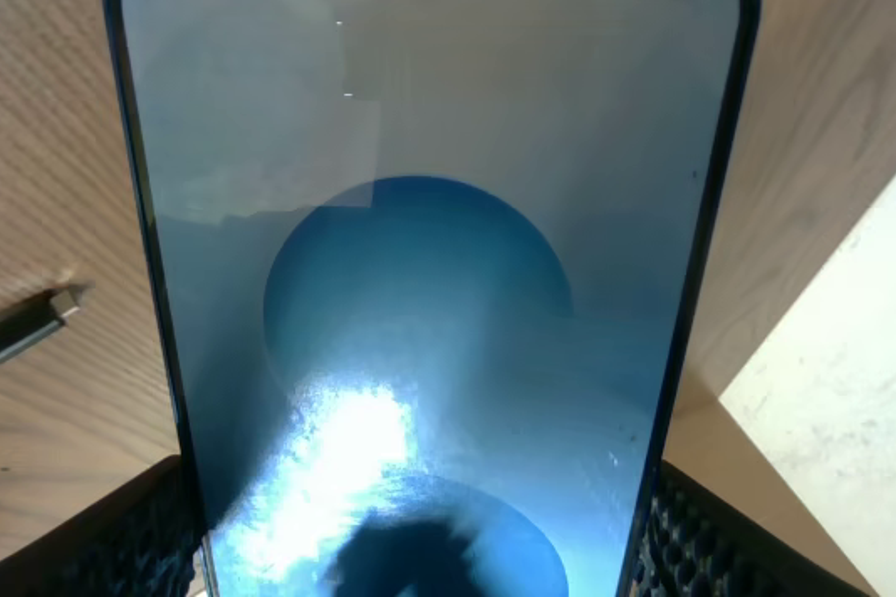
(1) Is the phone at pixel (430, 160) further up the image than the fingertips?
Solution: Yes
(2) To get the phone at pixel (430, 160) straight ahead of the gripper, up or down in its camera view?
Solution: Up
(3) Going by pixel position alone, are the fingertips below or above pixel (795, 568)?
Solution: Above
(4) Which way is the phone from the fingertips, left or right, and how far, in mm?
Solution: 2 mm right
